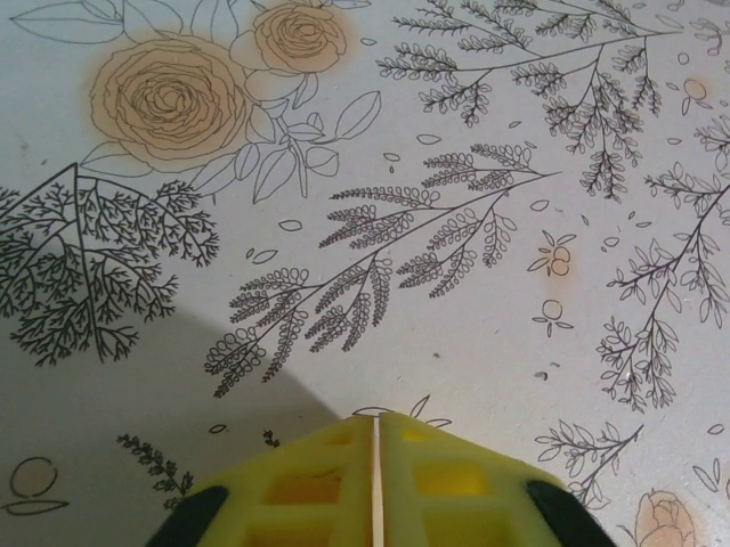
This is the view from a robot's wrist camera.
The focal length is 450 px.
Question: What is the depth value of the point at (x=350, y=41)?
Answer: It's about 132 millimeters away.

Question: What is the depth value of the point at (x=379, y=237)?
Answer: It's about 113 millimeters away.

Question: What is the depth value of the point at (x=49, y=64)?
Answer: It's about 111 millimeters away.

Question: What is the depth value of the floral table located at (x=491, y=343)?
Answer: It's about 110 millimeters away.

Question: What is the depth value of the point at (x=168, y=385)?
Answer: It's about 93 millimeters away.

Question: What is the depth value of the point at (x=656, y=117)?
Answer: It's about 148 millimeters away.

